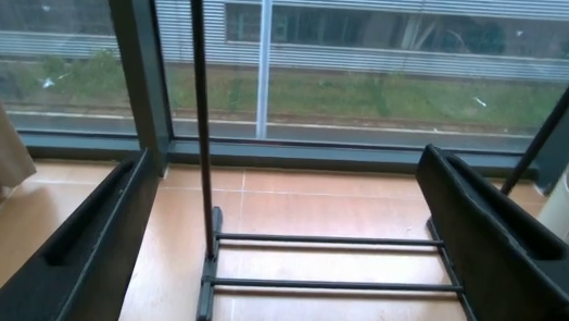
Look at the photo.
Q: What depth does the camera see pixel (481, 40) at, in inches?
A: About 48.2 inches from the camera.
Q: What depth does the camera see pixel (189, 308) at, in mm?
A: It's about 952 millimetres away.
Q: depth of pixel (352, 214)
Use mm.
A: 1243 millimetres or so.
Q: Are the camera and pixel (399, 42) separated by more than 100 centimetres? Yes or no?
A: Yes.
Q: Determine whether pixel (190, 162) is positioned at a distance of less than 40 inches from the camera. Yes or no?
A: No.
